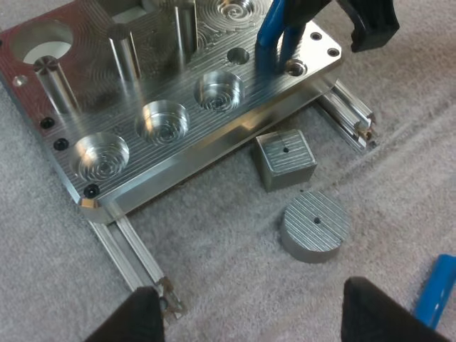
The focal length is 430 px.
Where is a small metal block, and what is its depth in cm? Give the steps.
Pixel: (286, 162)
Opposite edges: (256, 165), (311, 151)
Size in pixels = sqrt((311 - 256)**2 + (165 - 151)**2) = 57 px
True size ~ 4.7 cm
Distance from the camera = focal length * true size / size in pixels = 430 * 4.7 / 57 = 35.5 cm
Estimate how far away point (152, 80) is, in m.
0.343
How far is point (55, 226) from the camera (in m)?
0.344
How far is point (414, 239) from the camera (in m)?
0.352
